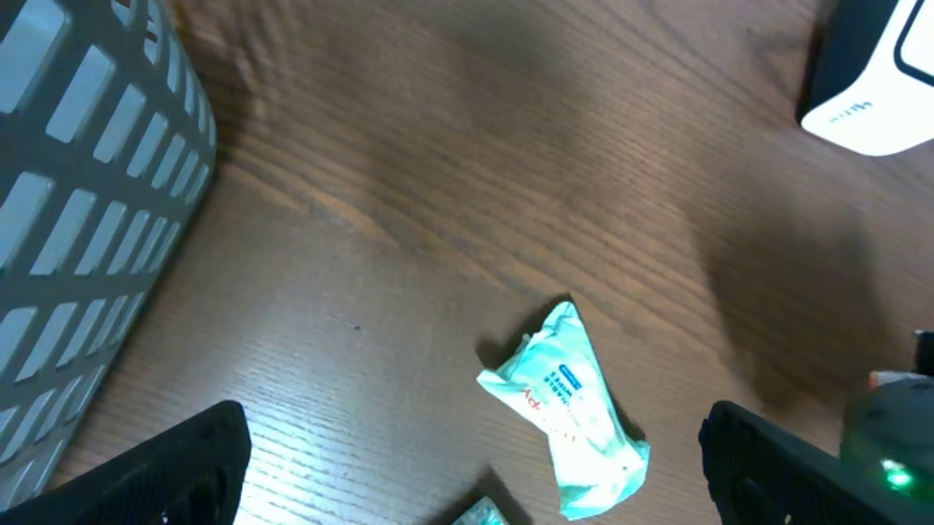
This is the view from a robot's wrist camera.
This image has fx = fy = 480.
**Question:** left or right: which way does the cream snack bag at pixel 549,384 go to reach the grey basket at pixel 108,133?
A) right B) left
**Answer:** B)

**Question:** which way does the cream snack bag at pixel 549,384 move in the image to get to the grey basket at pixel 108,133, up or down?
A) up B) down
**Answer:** A)

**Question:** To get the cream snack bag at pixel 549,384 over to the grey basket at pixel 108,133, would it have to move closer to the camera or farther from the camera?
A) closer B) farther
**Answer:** A)

